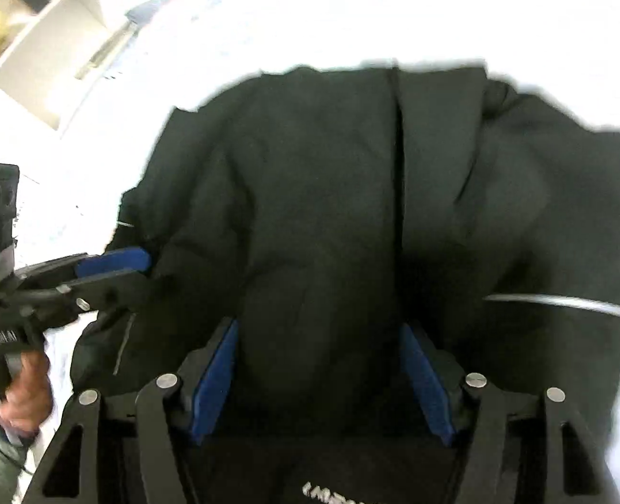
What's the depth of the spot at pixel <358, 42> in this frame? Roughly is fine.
28 cm
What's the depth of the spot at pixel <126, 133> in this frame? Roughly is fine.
42 cm
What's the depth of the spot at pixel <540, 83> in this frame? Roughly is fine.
18 cm
